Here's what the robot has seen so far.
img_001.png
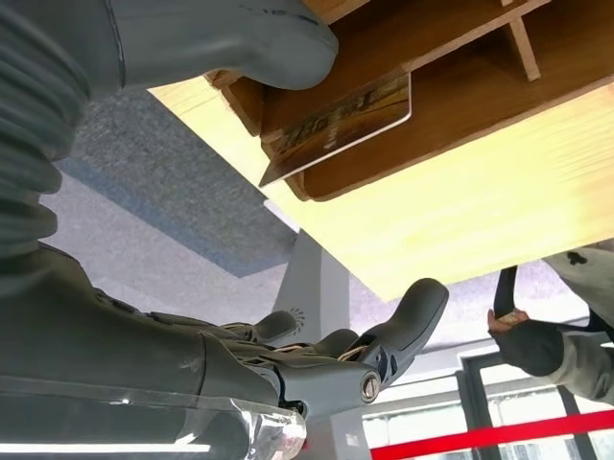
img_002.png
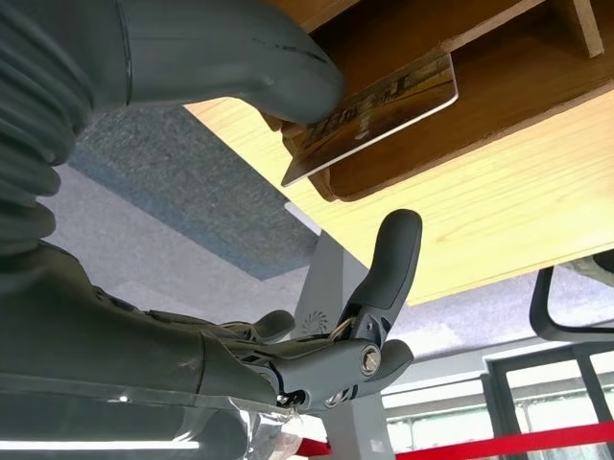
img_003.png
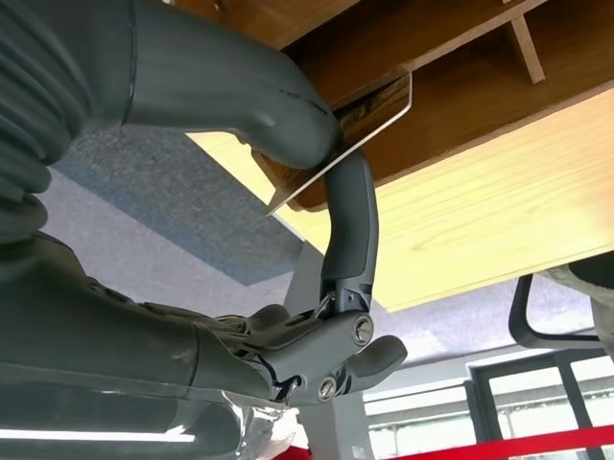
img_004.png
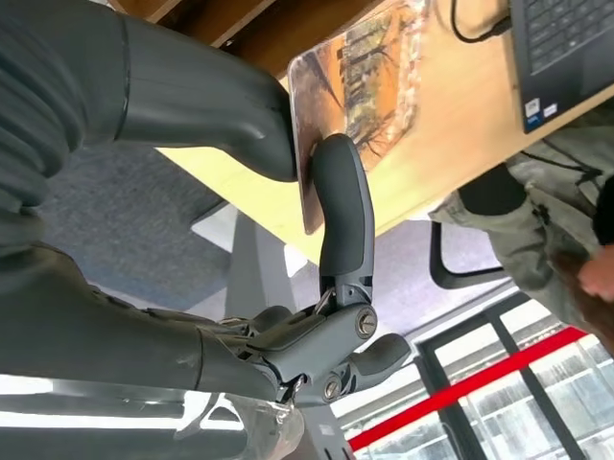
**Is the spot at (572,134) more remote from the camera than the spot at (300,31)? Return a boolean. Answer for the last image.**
True

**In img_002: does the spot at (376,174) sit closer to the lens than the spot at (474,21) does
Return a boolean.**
False

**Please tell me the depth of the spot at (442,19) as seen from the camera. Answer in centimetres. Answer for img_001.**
15 centimetres

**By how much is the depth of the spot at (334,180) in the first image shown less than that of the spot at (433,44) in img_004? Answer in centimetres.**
24 centimetres

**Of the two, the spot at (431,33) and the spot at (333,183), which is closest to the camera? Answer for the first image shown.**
The spot at (431,33)

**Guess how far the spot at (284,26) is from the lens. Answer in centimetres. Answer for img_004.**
25 centimetres

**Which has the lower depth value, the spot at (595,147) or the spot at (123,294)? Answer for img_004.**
The spot at (595,147)

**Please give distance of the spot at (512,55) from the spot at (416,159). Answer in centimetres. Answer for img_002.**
5 centimetres

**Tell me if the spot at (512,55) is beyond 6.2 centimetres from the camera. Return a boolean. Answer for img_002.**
True

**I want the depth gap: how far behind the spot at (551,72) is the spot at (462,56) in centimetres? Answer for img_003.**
3 centimetres

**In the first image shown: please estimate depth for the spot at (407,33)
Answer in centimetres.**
15 centimetres

